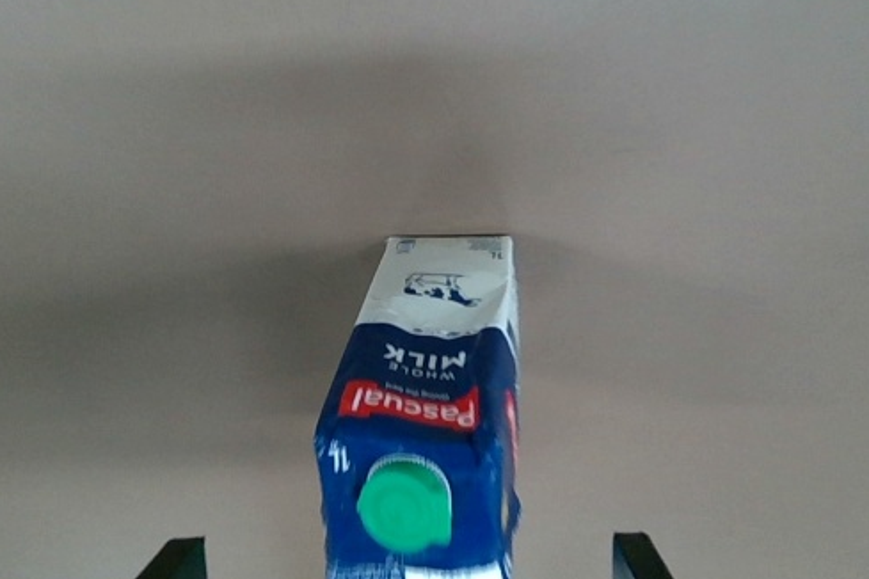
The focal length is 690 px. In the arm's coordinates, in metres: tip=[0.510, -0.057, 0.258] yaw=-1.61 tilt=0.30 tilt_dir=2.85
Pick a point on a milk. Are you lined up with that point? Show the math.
Milk: pixel (425, 436)
Where the gripper would land: (467, 216)
Gap right in the picture ≈ -0.006 m
Gap up in the picture ≈ -0.027 m
Picture right, in the arm's axes = (cos(yaw), sin(yaw)) = (cos(-1.61), sin(-1.61)) = (-0.039, -0.999)
Picture up, in the arm's axes = (-sin(yaw), cos(yaw)) = (0.999, -0.039)
Move = gap right × picture right + gap up × picture up = -0.006 × (-0.039, -0.999) + (-0.027) × (0.999, -0.039) = (-0.027, 0.007) m
Goal = tip + move = (0.510, -0.057) + (-0.027, 0.007) = (0.483, -0.050) m
Distance to move = √((-0.027)² + 0.007²) = 0.028 m
Lined up (within 0.02 m)? 0.028 ≥ 0.02, so no
